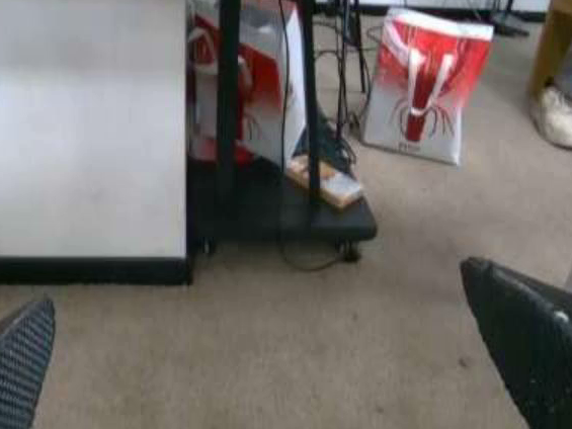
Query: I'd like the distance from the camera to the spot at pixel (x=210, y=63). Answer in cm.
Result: 102.7 cm
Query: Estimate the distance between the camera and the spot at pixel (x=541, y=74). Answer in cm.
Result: 209.5 cm
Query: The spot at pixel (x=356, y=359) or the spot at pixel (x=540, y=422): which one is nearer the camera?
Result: The spot at pixel (x=540, y=422)
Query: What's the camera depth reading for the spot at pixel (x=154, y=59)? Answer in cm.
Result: 81.1 cm
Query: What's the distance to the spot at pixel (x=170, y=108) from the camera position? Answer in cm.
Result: 84.7 cm
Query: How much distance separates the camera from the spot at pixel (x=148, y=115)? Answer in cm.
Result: 84.3 cm
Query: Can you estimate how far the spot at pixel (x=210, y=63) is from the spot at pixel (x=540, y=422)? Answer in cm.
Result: 98.8 cm
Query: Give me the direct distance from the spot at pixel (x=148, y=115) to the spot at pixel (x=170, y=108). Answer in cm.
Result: 4.0 cm
